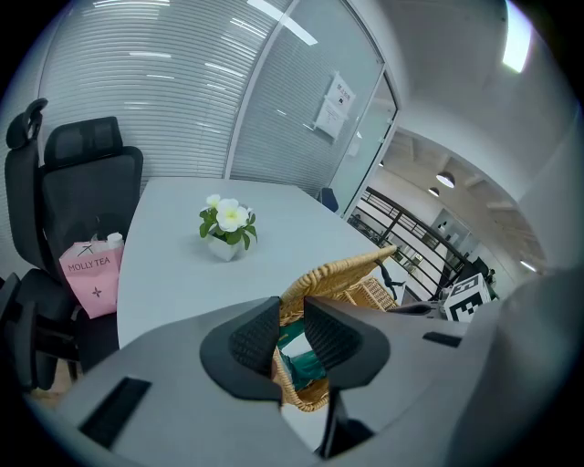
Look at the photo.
- the surface at (173, 175) or the surface at (297, 270) in front: The surface at (297, 270)
- distance the surface at (329, 135) to the surface at (303, 178): 0.447m
- the surface at (291, 161) camera depth: 0.981m
